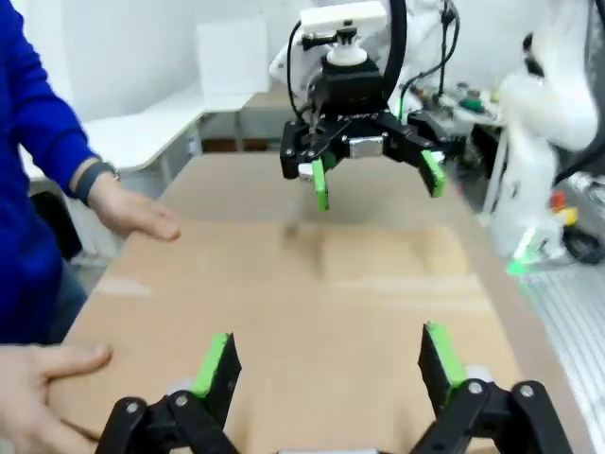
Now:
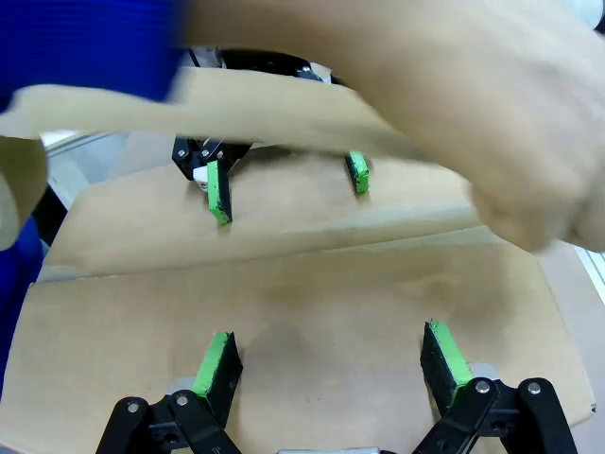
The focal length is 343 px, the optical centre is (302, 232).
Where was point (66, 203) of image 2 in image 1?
[78, 230]
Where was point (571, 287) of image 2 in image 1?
[535, 362]
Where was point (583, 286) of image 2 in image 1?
[546, 362]
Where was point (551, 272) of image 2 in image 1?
[519, 350]
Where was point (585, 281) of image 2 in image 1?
[548, 359]
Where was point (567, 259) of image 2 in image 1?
[535, 341]
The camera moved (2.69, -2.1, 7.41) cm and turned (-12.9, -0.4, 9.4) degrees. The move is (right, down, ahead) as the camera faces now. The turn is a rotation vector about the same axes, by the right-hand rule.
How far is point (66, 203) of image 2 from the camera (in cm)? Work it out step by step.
Match in image 1: (78, 230)
Lens distortion: too large to triangulate
Depth by eye: about 161.3 cm
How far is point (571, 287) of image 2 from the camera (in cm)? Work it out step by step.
Match in image 1: (535, 362)
Lens distortion: too large to triangulate
Depth by eye: about 25.5 cm
